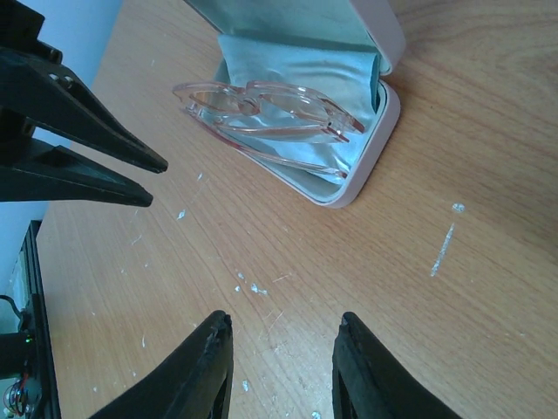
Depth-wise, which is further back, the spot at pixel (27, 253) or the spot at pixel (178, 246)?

the spot at pixel (27, 253)

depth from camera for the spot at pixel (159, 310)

298 millimeters

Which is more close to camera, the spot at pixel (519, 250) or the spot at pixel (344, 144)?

the spot at pixel (519, 250)

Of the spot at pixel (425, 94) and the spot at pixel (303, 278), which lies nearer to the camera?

the spot at pixel (425, 94)

